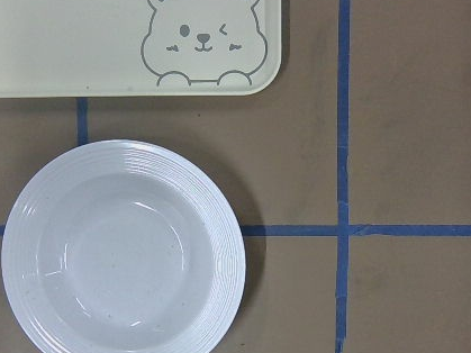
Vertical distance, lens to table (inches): 19.1
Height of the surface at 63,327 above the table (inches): 1.0
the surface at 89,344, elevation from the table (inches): 1.0
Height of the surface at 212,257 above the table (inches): 0.8
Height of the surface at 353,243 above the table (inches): 0.0
